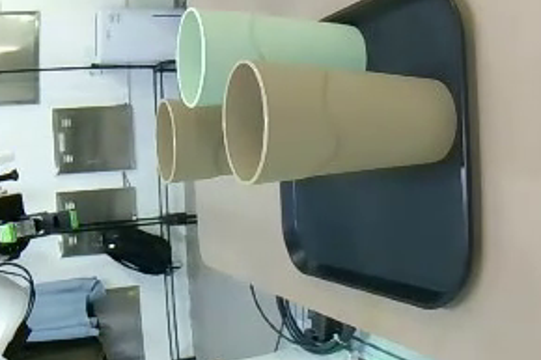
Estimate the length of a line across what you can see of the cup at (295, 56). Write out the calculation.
True size ≈ 17.2 cm
Endpoints: (178, 56), (366, 56)
Size in pixels = 366 - 178 = 188 px
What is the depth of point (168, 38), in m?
4.10
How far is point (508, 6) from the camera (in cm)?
42.6
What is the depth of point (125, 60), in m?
4.04
